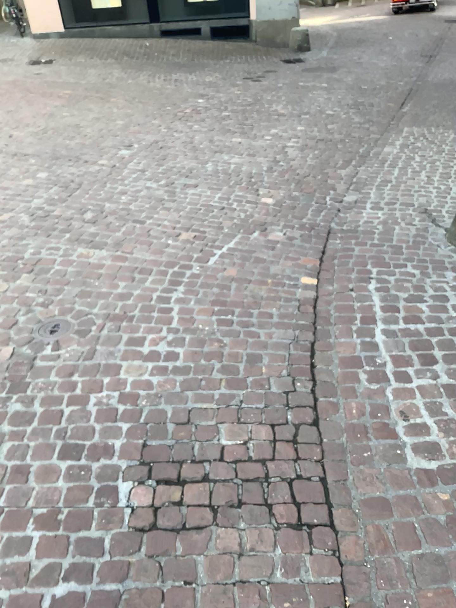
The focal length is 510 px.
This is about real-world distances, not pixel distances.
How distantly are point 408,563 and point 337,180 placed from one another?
3607mm

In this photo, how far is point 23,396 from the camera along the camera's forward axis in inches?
86.2

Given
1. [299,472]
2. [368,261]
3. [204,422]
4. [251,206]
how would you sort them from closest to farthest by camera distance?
[299,472]
[204,422]
[368,261]
[251,206]

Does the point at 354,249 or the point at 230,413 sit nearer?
the point at 230,413

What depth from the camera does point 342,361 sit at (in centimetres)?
237

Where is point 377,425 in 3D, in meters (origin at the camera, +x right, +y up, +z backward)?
(0.59, -0.50, -2.00)

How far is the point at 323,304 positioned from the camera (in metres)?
2.81

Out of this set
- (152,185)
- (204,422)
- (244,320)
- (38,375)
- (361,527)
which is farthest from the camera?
(152,185)

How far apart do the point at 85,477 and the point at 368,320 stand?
1573 mm

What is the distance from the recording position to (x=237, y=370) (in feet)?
7.64

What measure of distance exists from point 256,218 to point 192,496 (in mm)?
2505

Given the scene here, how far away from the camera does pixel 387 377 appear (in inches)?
88.3

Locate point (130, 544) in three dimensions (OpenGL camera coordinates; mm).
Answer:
(-300, -768, -1593)

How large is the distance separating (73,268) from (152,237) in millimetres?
627

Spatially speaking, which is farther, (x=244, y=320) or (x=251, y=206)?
(x=251, y=206)

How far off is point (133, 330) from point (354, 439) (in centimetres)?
123

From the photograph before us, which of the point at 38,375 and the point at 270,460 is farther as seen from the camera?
the point at 38,375

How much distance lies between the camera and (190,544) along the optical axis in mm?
1591

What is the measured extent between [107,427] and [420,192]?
3.31m

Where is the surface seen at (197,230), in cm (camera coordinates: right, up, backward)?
(-21, 48, -367)

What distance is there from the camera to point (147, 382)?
227 cm

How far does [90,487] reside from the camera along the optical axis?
178 cm

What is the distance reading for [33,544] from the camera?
1.60 meters
